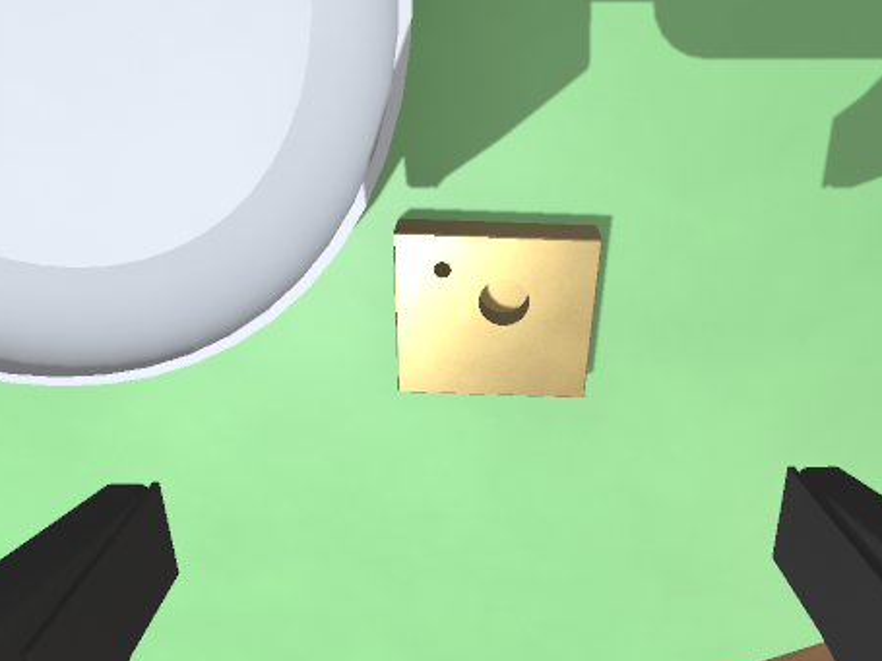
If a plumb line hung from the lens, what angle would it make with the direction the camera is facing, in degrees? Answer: 26
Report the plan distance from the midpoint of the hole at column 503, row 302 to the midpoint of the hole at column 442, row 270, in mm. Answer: 21
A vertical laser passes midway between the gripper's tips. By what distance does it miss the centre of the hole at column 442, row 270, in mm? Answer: 12
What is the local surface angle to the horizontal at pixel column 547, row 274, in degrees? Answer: 0
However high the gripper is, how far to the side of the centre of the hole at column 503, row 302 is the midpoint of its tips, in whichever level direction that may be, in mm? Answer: 11
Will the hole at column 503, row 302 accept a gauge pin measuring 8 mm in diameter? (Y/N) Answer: Y
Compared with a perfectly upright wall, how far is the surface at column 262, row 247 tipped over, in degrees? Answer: 56
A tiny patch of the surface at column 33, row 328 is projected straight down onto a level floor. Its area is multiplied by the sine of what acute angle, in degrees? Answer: 50
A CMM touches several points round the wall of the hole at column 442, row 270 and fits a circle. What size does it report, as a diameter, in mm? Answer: 5
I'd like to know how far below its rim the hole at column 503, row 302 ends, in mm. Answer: 10
